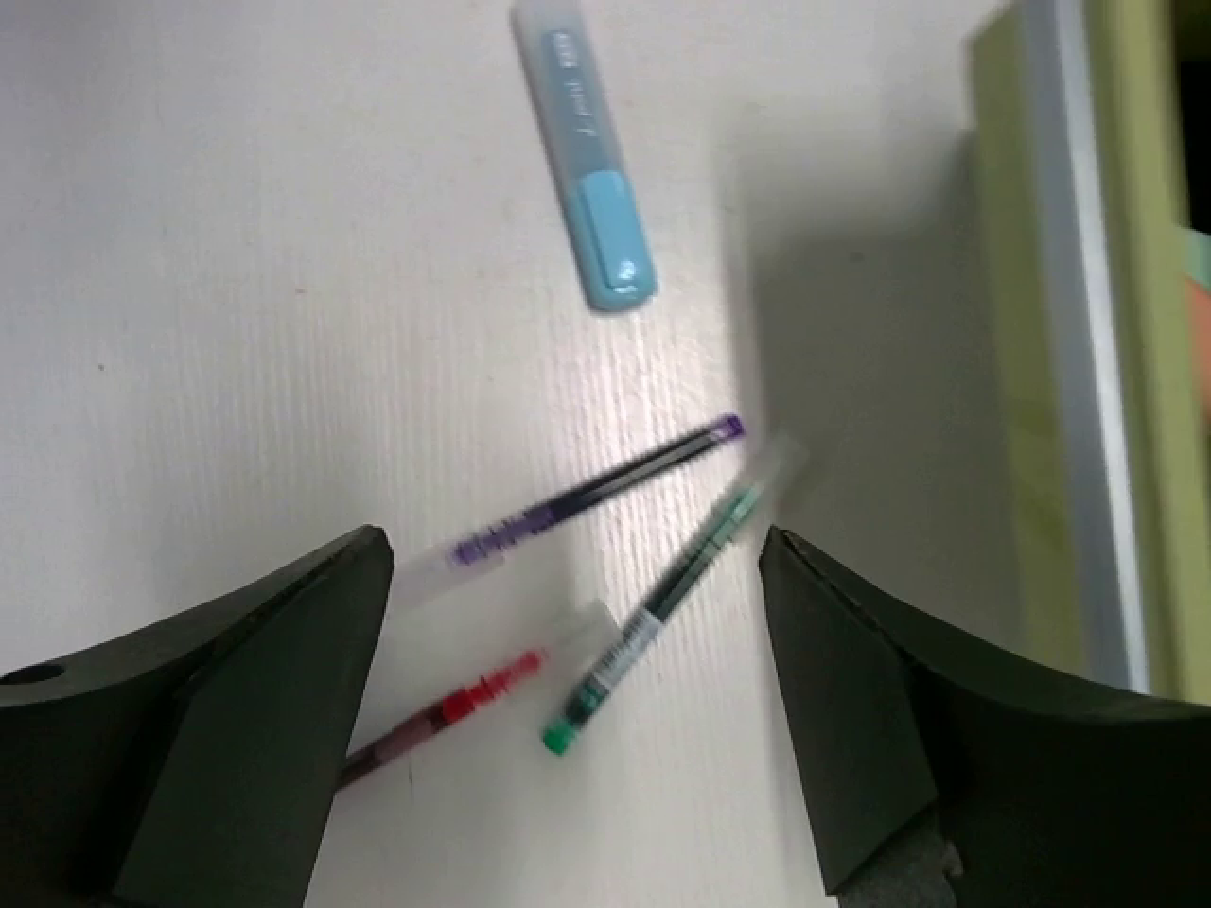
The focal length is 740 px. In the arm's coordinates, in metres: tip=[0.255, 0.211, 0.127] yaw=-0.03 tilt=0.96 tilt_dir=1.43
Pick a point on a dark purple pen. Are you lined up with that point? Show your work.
Dark purple pen: at (464, 558)
Spot straight below the gripper: (538, 533)
Error right in the image ≈ -0.026 m
Error up in the image ≈ -0.010 m
Image right, in the arm's axes = (cos(yaw), sin(yaw)) = (cos(-0.03), sin(-0.03)) = (1.000, -0.030)
Image up, in the arm's axes = (-sin(yaw), cos(yaw)) = (0.030, 1.000)
Move = error right × image right + error up × image up = -0.026 × (1.000, -0.030) + (-0.010) × (0.030, 1.000) = (-0.026, -0.009) m
New position = tip + move = (0.255, 0.211) + (-0.026, -0.009) = (0.229, 0.202) m
Distance to move = √((-0.026)² + (-0.009)²) = 0.028 m
Lined up (within 0.02 m)? 0.028 ≥ 0.02, so no
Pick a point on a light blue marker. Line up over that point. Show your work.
Light blue marker: at (615, 265)
Spot straight below the gripper: (538, 533)
Error right in the image ≈ 0.024 m
Error up in the image ≈ 0.093 m
Image right, in the arm's axes = (cos(yaw), sin(yaw)) = (cos(-0.03), sin(-0.03)) = (1.000, -0.030)
Image up, in the arm's axes = (-sin(yaw), cos(yaw)) = (0.030, 1.000)
Move = error right × image right + error up × image up = 0.024 × (1.000, -0.030) + 0.093 × (0.030, 1.000) = (0.027, 0.092) m
New position = tip + move = (0.255, 0.211) + (0.027, 0.092) = (0.282, 0.303) m
Distance to move = √(0.027² + 0.092²) = 0.096 m
Lined up before moving (within 0.02 m)? 0.096 ≥ 0.02, so no
